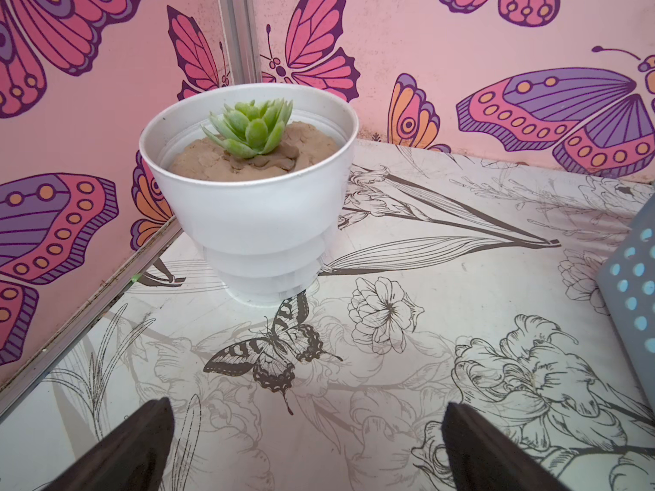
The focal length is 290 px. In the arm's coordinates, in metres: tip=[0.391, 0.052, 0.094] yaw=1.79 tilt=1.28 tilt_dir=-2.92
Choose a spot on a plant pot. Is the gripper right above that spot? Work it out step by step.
Plant pot: pixel (260, 227)
Going straight down, the gripper lands at: (311, 479)
Error right in the image ≈ -0.026 m
Error up in the image ≈ 0.087 m
Image right, in the arm's axes = (cos(yaw), sin(yaw)) = (cos(1.79), sin(1.79)) = (-0.217, 0.976)
Image up, in the arm's axes = (-sin(yaw), cos(yaw)) = (-0.976, -0.217)
Move = error right × image right + error up × image up = -0.026 × (-0.217, 0.976) + 0.087 × (-0.976, -0.217) = (-0.079, -0.044) m
New position = tip + move = (0.391, 0.052) + (-0.079, -0.044) = (0.312, 0.008) m
Distance to move = √((-0.079)² + (-0.044)²) = 0.090 m
Lined up (within 0.02 m)? 0.090 ≥ 0.02, so no
